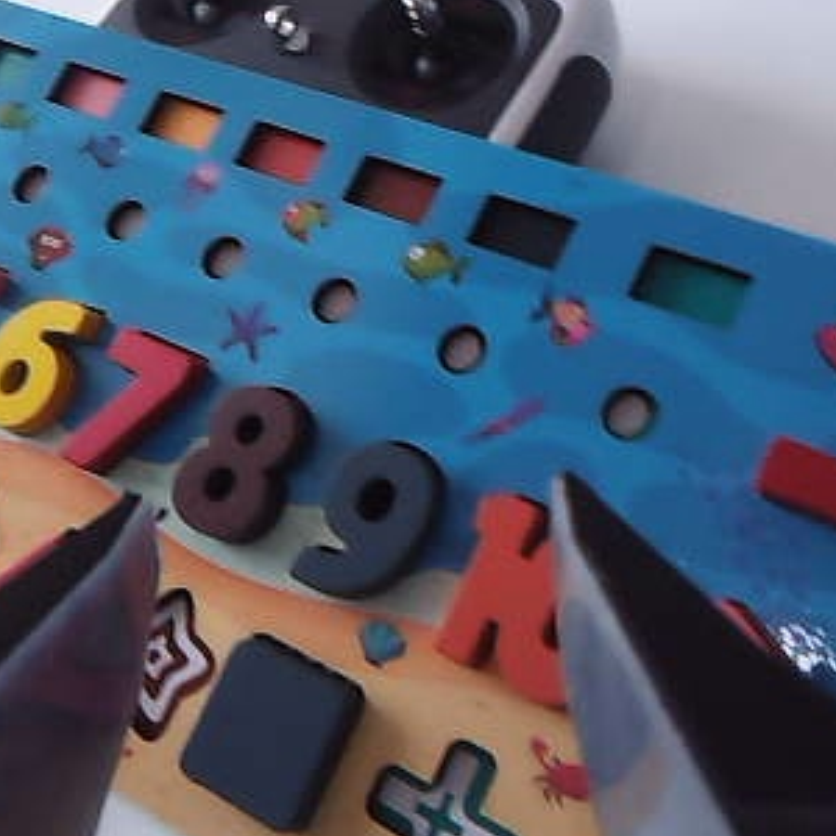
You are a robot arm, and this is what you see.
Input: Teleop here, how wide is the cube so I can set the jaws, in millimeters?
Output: The real width of the cube is roughly 34 millimeters.
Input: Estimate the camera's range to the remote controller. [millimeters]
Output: In camera coordinates, the remote controller has a depth of 375 millimeters.
